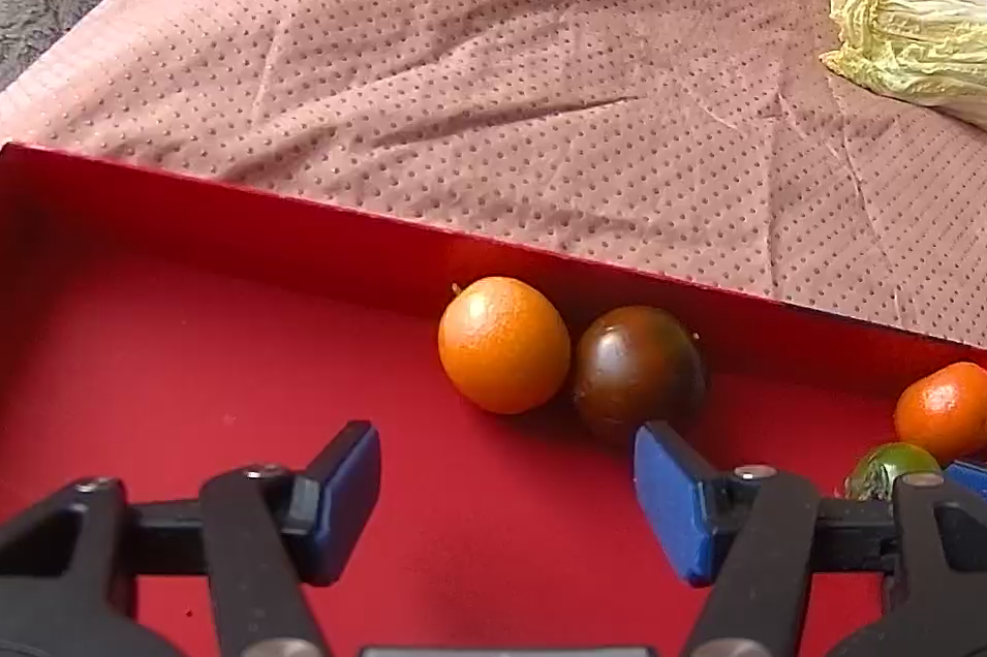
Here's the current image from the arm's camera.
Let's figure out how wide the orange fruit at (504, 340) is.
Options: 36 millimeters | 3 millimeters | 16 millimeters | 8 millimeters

36 millimeters

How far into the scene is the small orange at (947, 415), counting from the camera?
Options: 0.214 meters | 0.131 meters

0.214 meters

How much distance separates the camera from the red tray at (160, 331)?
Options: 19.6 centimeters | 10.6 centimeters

19.6 centimeters

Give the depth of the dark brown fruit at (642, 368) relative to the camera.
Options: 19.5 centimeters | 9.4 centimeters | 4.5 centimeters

19.5 centimeters

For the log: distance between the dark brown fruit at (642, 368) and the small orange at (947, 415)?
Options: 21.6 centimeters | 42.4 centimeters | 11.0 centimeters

11.0 centimeters

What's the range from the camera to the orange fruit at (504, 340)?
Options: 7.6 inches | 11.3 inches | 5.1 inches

7.6 inches

